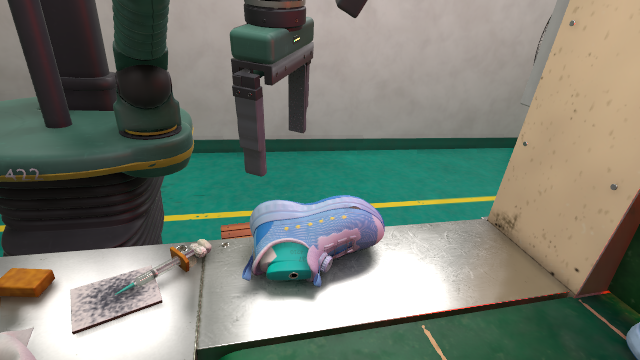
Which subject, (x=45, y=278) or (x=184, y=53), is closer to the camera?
(x=45, y=278)

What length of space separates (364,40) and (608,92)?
8.200ft

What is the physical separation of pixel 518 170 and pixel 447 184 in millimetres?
2167

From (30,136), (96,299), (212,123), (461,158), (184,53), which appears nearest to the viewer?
(96,299)

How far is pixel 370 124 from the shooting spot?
3.176 m

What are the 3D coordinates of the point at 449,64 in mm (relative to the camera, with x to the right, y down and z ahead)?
(1192, -1063, 3083)

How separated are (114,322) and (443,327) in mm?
474

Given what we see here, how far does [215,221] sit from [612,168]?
1.885 metres

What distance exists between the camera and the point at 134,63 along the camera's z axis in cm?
67.6

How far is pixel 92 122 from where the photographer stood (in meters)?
0.790

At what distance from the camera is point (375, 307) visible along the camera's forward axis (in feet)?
1.717

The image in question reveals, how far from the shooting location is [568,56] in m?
0.580

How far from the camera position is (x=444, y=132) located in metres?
3.420

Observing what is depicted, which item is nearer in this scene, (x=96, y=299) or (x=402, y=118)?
(x=96, y=299)

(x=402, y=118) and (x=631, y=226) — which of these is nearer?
(x=631, y=226)

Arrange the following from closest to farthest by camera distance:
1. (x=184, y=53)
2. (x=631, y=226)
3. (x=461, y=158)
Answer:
(x=631, y=226) < (x=184, y=53) < (x=461, y=158)

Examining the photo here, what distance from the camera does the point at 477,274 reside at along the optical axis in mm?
612

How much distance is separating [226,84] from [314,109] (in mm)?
770

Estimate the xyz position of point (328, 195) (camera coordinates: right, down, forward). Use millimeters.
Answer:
(62, 113, 2433)

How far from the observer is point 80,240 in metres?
0.778

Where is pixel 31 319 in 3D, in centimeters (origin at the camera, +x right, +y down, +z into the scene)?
(-39.1, 18.9, 45.5)

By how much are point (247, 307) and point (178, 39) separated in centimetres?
250.1

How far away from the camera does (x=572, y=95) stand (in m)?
0.576
